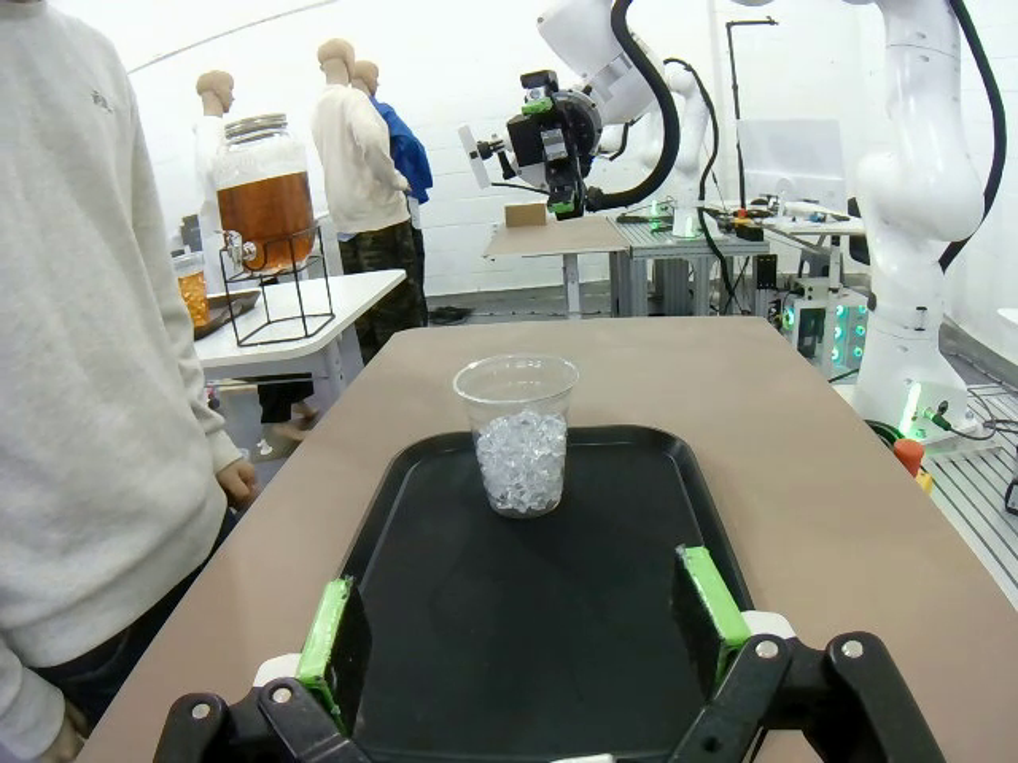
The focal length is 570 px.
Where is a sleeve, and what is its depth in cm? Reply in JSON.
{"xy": [147, 215], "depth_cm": 45.3}
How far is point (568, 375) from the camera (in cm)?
42.2
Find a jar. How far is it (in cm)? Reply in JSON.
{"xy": [263, 189], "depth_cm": 80.0}
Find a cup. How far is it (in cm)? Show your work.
Position in the image: (514, 469)
Opposite edges: (516, 355), (516, 517)
Size in pixels = 517 - 355 = 162 px
True size ~ 12.7 cm
Depth = focal length * true size / size in pixels = 570 * 12.7 / 162 = 44.7 cm
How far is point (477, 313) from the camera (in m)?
3.940
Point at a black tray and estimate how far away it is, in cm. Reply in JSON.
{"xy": [528, 644], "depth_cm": 32.4}
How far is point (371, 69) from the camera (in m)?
2.209
